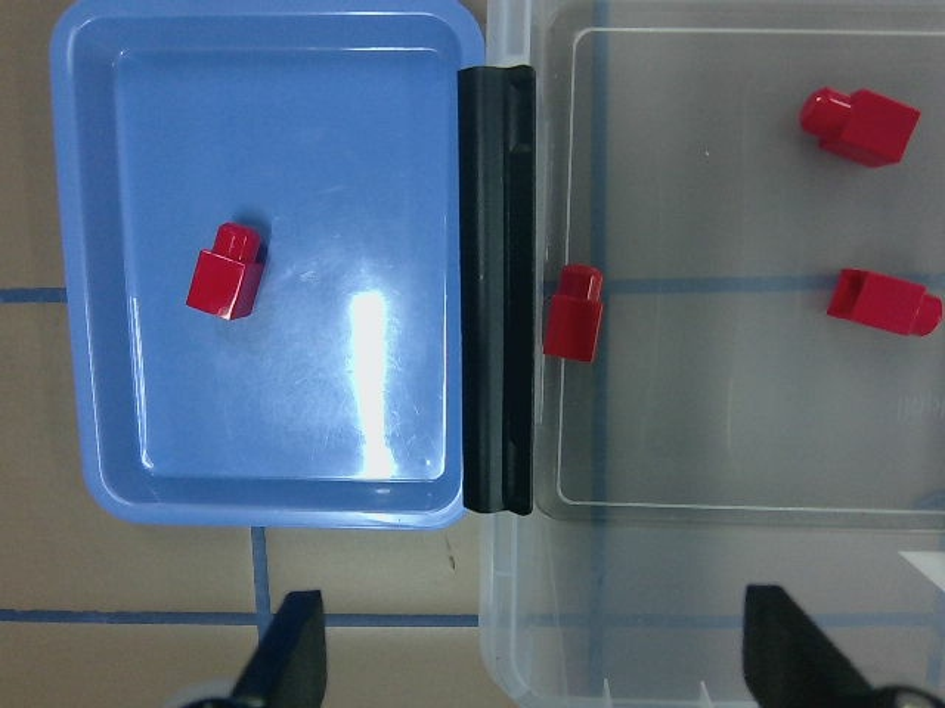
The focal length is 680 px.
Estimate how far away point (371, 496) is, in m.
0.464
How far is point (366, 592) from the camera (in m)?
0.486
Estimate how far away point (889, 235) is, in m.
0.430
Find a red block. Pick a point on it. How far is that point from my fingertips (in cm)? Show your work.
Where the fingertips would meet: pixel (529, 602), depth ≈ 16.0 cm
Red block: pixel (228, 273), depth ≈ 42.1 cm
Forward = object depth - fingertip depth = 42.1 - 16.0 = 26.1 cm
Right of the fingertips ≈ -16.5 cm
Down from the fingertips ≈ -10.9 cm
Total distance = sqrt(forward^2 + right^2 + down^2) = sqrt(26.1^2 + (-16.5)^2 + (-10.9)^2) = 32.7 cm
